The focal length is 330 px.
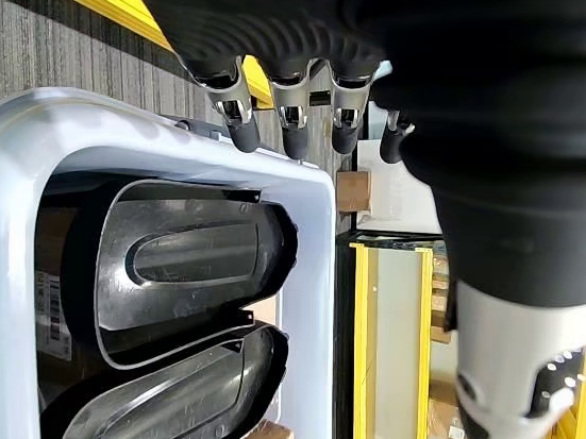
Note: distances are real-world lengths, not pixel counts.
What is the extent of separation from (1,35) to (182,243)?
0.445 metres

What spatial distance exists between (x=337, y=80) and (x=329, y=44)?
0.060 meters

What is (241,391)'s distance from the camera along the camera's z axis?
37.1 centimetres

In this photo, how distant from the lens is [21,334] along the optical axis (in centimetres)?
12.2

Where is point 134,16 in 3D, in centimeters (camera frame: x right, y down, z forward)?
(-20.9, -26.8, 46.8)

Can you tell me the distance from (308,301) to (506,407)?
0.409m

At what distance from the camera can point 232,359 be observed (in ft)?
1.157

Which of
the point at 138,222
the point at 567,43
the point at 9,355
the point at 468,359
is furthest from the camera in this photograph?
the point at 138,222

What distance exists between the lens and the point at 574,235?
0.048 metres

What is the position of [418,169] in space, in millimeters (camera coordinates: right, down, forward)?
(24, -10, 63)

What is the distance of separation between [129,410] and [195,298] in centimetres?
9.6

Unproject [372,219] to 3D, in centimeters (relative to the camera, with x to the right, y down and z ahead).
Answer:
(45.4, 0.1, 186.8)

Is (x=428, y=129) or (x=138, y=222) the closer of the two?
(x=428, y=129)

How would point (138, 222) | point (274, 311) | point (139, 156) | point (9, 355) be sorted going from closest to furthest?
point (9, 355)
point (139, 156)
point (138, 222)
point (274, 311)

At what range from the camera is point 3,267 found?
11.9 cm

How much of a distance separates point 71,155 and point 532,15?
0.520ft

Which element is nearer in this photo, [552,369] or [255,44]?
[552,369]

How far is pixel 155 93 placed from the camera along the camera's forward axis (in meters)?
0.706

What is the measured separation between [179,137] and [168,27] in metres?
0.115

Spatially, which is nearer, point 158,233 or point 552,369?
point 552,369

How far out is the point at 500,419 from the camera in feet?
0.218

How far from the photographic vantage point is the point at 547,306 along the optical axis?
0.177ft

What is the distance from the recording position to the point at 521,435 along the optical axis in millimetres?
65
